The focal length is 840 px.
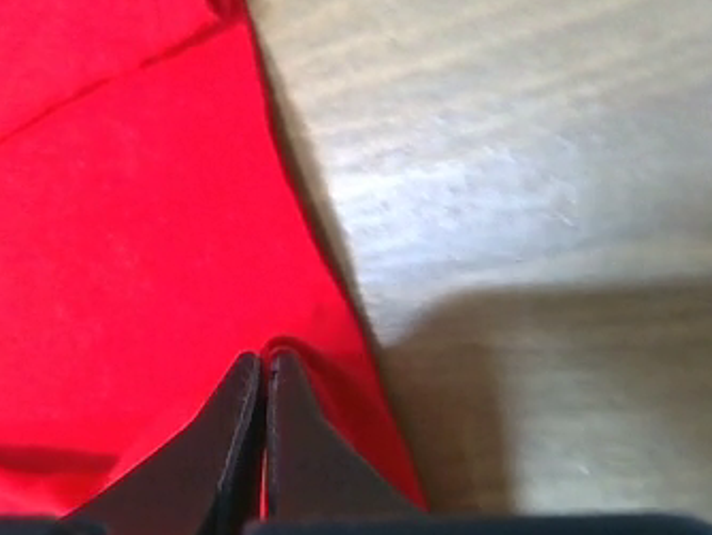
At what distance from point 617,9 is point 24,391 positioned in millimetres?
204

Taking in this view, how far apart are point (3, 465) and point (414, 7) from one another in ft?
0.665

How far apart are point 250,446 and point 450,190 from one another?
77 millimetres

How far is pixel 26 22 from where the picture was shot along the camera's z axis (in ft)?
0.734

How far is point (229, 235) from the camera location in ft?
0.654

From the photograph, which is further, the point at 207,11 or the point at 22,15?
the point at 22,15

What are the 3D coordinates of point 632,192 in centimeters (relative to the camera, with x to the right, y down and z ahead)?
(4.8, -1.3, 14.8)

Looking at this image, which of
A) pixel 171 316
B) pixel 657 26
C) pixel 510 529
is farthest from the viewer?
pixel 171 316

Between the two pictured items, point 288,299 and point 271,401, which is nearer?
point 271,401

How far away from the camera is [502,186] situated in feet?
0.527

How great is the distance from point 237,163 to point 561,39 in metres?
0.080

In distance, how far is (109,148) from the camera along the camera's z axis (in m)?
0.218

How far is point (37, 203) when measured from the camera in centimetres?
23.8

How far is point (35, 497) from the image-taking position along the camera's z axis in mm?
249

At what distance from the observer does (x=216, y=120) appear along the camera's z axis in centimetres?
19.5

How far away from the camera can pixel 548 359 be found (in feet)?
0.530

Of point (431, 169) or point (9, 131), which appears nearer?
point (431, 169)

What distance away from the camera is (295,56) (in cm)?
18.1

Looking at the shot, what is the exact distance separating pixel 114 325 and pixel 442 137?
4.37 inches

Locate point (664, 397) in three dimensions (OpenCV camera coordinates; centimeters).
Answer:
(5.4, 2.3, 15.1)

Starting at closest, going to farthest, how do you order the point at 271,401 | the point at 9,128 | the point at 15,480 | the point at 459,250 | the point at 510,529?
the point at 510,529
the point at 271,401
the point at 459,250
the point at 9,128
the point at 15,480

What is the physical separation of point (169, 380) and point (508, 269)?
10.0 centimetres

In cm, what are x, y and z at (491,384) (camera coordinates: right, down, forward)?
(2.7, 2.3, 16.9)
